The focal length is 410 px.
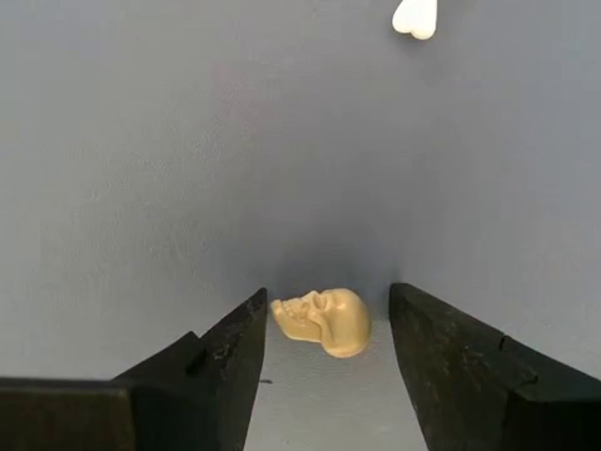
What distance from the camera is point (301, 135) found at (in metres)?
0.097

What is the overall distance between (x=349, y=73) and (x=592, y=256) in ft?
0.255

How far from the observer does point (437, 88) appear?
95 millimetres

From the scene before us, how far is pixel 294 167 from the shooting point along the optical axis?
0.325 feet

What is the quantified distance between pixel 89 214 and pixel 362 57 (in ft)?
0.253

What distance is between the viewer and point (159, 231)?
4.02 inches

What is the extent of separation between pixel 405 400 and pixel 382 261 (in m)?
0.043

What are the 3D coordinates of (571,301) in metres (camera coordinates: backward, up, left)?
(-0.109, -0.020, -0.072)

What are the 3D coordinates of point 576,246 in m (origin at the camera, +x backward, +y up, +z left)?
(-0.105, -0.005, -0.070)

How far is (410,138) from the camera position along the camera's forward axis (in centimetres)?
9.8

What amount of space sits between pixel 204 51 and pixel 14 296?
0.082 meters

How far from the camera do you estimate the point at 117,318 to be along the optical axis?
0.354ft

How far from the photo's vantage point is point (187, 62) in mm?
92

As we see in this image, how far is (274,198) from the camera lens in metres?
0.101

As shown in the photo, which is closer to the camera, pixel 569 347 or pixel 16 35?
pixel 16 35

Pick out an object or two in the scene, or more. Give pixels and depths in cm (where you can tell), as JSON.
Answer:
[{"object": "white bone", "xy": [417, 16]}, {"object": "cream skull", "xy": [329, 321], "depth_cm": 10.1}]

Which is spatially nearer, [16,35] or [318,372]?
[16,35]
